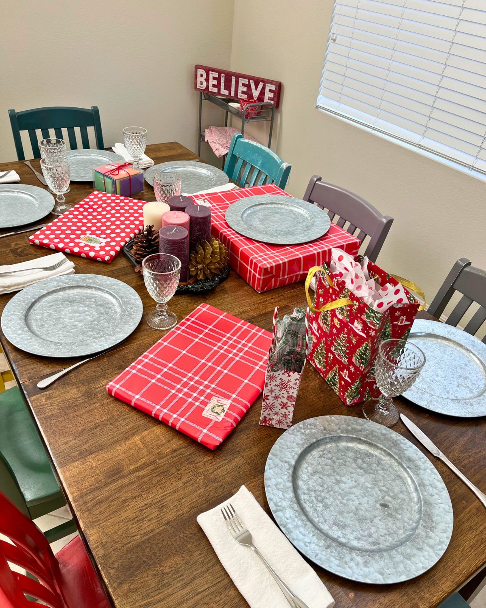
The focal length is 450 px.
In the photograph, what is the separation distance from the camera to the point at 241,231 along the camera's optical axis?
1280 millimetres

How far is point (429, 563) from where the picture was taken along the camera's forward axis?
0.63 m

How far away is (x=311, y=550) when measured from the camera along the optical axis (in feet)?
2.10

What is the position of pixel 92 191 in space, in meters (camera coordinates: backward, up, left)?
(-1.63, 0.41, 0.55)

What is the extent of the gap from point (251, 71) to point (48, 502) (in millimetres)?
2988

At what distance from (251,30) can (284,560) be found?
3.22 meters

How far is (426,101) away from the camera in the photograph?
2137 millimetres

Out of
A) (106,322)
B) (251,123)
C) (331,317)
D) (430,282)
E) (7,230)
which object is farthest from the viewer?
(251,123)

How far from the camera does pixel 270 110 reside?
2.99 metres

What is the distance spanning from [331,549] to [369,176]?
2.16 metres

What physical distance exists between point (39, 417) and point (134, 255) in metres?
0.53

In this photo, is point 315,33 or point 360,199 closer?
point 360,199

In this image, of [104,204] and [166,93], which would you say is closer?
[104,204]

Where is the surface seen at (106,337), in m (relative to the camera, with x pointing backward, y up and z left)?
(-0.99, -0.07, 0.30)

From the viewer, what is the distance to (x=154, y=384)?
2.89ft

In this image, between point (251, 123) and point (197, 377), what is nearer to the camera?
point (197, 377)

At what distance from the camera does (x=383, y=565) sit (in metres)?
0.63

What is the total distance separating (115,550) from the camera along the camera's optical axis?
64 cm

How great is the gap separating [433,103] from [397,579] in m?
2.10

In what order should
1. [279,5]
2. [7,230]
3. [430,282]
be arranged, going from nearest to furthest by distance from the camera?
[7,230]
[430,282]
[279,5]

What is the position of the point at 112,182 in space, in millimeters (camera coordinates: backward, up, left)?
(-1545, 417, 450)

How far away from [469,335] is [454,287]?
19 cm

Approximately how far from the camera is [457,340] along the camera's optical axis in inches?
42.4
